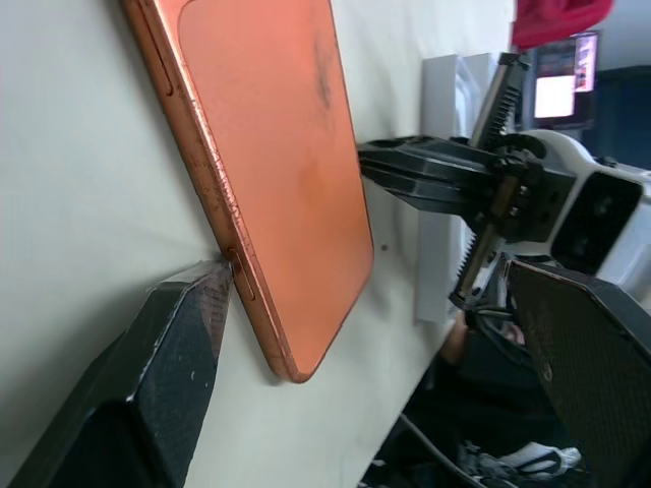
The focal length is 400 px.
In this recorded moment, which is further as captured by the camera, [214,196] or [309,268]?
[309,268]

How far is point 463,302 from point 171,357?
0.15 meters

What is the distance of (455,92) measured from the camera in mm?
242

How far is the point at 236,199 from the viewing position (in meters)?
0.09

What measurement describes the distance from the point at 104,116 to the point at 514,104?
0.18 m

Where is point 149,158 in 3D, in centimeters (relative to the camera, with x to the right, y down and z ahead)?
(-3.6, -1.8, 8.3)

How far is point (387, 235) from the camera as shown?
21.3 centimetres

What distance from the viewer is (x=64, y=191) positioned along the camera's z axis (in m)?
0.07

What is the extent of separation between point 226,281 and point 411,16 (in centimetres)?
19.6

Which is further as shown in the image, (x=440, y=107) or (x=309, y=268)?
(x=440, y=107)

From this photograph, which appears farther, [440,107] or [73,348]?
[440,107]

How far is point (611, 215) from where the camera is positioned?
6.07 inches

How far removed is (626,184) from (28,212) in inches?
7.33

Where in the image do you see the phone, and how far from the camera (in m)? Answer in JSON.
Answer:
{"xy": [274, 174], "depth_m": 0.104}

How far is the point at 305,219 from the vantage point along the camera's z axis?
11.8cm

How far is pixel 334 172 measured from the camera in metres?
0.13

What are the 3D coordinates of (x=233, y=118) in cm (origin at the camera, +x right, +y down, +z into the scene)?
(-2.0, -2.9, 8.9)

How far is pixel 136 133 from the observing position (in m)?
0.08
